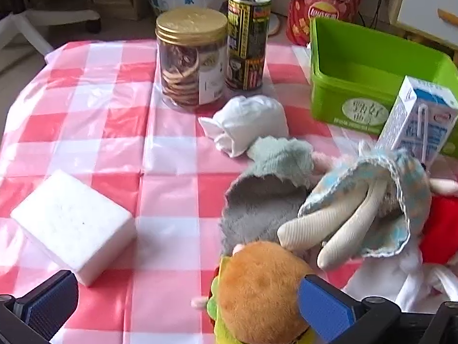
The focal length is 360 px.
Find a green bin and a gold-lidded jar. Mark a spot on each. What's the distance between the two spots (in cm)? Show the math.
Green bin: at (360, 66), depth ≈ 51.7 cm
Gold-lidded jar: at (190, 33), depth ≈ 35.6 cm
Difference across the image ≈ 27.7 cm
Depth difference = 51.7 - 35.6 = 16.1 cm
Total distance = sqrt(difference across the image^2 + depth difference^2) = sqrt(27.7^2 + 16.1^2) = 32.0 cm
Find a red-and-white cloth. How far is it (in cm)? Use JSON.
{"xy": [93, 117], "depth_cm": 43.0}
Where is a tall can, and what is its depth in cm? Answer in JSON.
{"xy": [249, 7], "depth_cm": 37.1}
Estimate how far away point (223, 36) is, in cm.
37.1
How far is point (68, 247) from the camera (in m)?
0.277
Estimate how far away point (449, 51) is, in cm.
93.9
